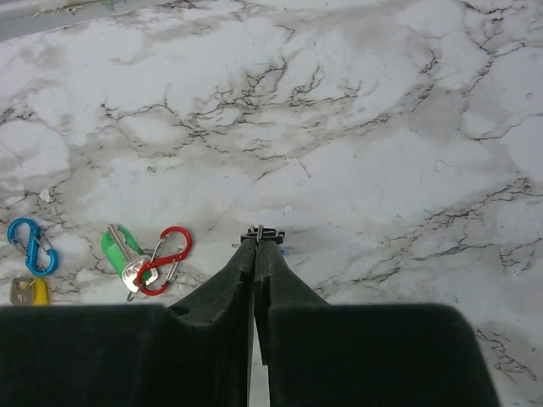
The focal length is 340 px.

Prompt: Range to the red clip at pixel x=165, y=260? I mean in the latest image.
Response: 22.8 cm

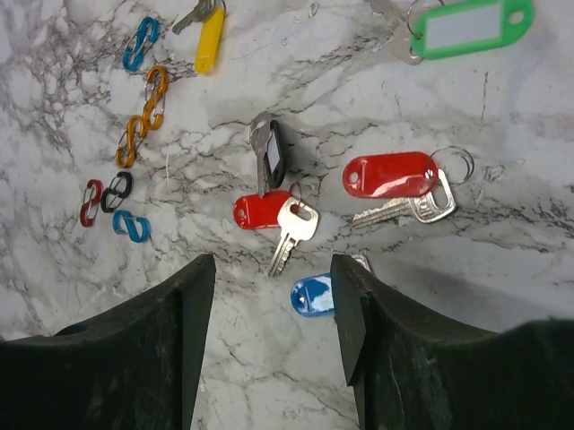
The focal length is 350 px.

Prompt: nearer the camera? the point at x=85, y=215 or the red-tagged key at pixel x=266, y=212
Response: the red-tagged key at pixel x=266, y=212

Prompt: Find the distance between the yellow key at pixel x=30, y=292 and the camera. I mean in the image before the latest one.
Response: 24.2 cm

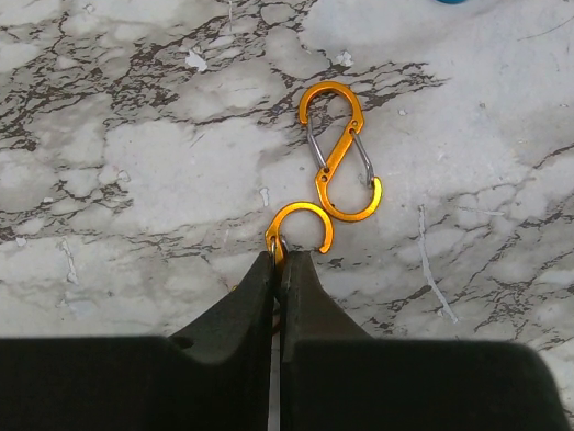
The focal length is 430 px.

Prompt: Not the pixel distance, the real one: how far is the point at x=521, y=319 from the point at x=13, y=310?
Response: 18.1 cm

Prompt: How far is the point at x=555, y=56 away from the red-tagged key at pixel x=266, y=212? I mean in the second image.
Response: 15.7 cm

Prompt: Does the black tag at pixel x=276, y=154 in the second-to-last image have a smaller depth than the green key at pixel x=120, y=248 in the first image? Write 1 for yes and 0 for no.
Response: 1

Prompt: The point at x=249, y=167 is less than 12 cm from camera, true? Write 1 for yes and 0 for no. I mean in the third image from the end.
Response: 0

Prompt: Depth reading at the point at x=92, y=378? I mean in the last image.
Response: 3.2 cm

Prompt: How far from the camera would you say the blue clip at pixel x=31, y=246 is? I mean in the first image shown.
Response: 24.7 cm

